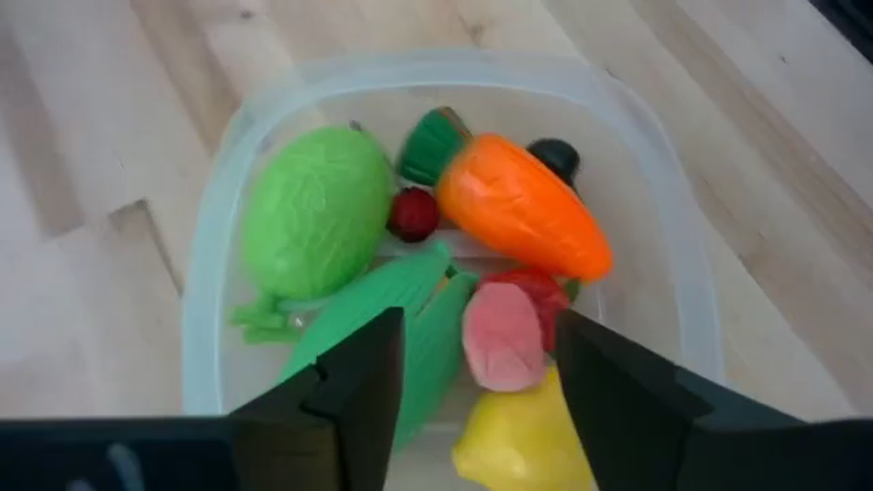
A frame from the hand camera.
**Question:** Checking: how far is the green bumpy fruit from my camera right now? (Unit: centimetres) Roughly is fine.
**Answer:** 17 cm

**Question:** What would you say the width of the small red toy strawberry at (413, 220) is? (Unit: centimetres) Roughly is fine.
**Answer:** 2 cm

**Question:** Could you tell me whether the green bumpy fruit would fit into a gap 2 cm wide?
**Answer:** no

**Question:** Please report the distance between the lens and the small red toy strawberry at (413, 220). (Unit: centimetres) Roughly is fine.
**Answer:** 19 cm

